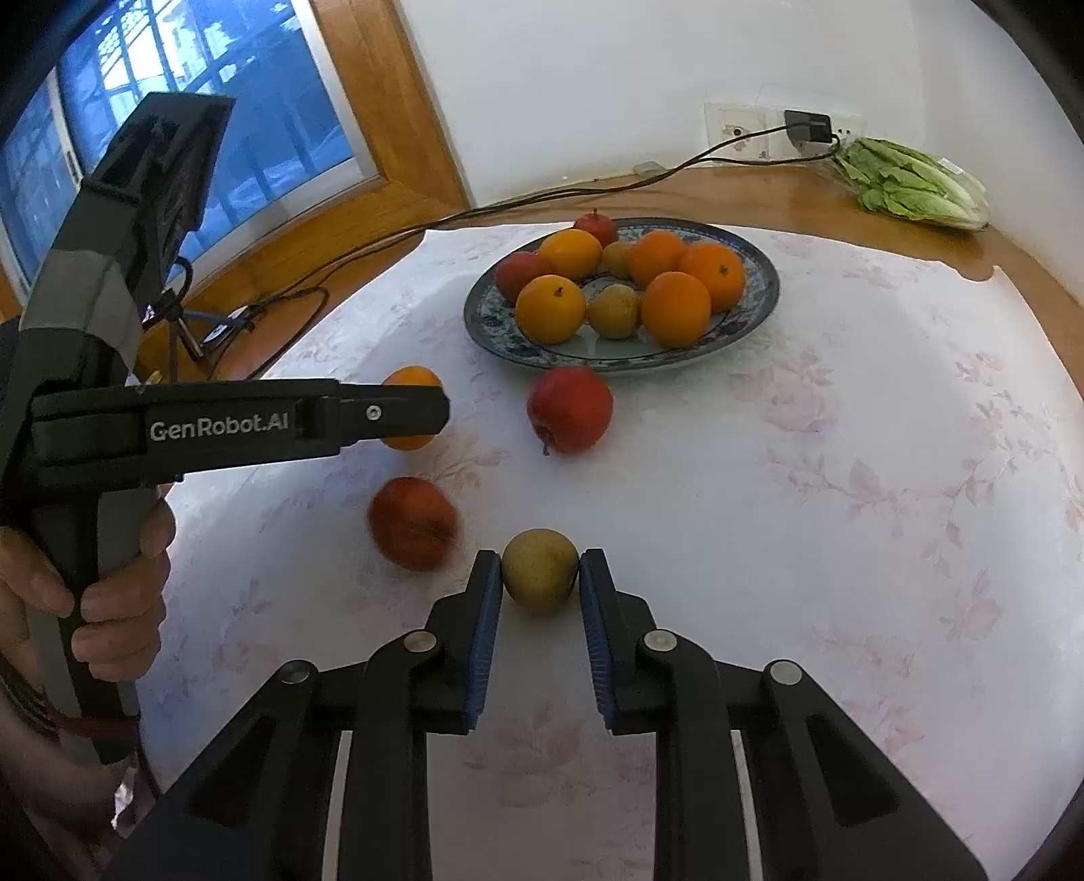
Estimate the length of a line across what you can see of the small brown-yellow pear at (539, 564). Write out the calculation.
Actual size ≈ 2.6 cm
Opposite edges: (539, 528), (539, 616)
Size in the image = 616 − 528 = 88 px
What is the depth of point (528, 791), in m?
0.089
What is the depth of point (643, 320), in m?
0.176
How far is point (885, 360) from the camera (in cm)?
14.8
